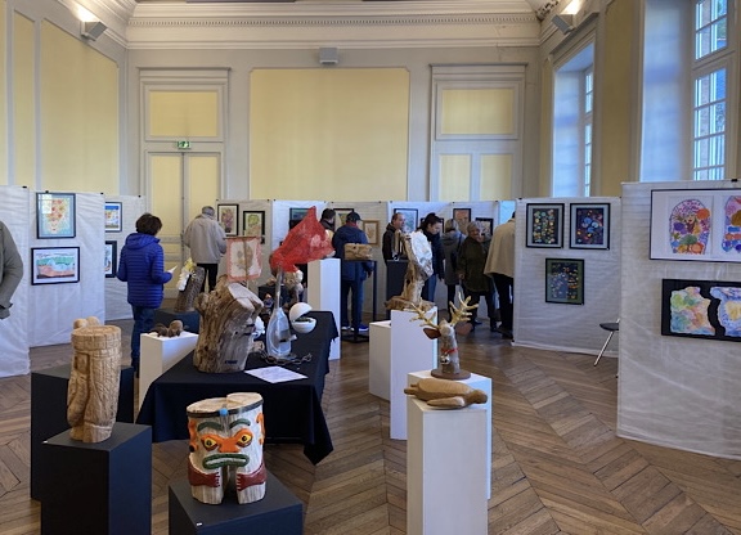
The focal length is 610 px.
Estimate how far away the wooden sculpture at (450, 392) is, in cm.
258.2
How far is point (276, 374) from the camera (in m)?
3.023
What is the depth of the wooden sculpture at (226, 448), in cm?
199.0
